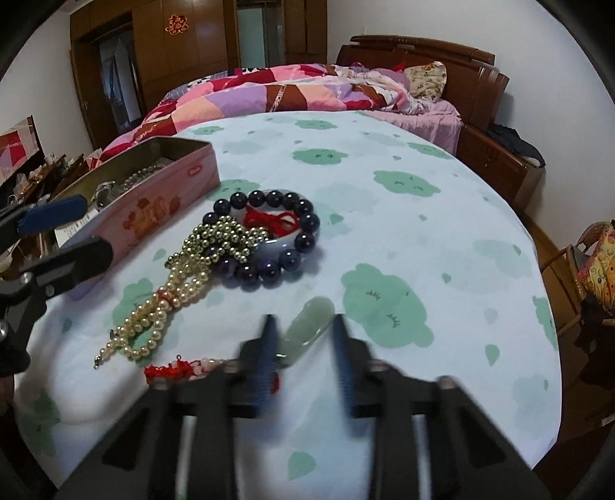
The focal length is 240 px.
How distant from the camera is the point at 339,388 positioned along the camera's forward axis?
99 millimetres

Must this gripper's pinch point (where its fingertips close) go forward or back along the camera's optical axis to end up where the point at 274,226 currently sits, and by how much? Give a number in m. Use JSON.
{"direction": "forward", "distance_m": 0.029}

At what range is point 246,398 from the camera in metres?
0.067

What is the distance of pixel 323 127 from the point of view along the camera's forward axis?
1.059 feet

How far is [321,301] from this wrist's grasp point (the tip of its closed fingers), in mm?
19

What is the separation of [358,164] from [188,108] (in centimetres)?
87.2

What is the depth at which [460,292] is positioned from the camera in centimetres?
12.9

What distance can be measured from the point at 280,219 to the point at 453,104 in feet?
5.715

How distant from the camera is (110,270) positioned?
0.502 feet

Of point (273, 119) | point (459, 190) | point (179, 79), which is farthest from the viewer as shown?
point (179, 79)

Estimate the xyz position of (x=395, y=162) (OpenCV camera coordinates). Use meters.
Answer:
(0.113, -0.120, 0.246)

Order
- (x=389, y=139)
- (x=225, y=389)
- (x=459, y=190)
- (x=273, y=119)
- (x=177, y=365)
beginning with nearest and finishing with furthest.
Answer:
(x=225, y=389)
(x=177, y=365)
(x=459, y=190)
(x=389, y=139)
(x=273, y=119)

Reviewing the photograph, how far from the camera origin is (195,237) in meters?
0.151

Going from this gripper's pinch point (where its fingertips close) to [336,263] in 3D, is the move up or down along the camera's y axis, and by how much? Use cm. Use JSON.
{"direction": "up", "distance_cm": 3.6}

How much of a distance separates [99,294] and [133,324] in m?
0.057

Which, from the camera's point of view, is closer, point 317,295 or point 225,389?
point 225,389

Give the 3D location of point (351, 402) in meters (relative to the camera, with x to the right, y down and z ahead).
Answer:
(0.017, 0.045, 0.065)

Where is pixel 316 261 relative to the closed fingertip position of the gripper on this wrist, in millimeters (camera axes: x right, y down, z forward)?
(10, -37, 27)

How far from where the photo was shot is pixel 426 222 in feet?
0.577

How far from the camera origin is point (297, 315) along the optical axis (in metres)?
0.130

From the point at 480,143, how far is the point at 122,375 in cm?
164.6

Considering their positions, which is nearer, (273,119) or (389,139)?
(389,139)

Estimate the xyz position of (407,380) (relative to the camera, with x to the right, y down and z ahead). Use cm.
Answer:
(3.7, 4.1, 6.8)

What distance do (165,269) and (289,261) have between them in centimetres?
9.5

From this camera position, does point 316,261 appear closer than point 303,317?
No

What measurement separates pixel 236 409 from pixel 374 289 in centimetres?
10.4

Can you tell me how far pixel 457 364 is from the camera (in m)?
0.097
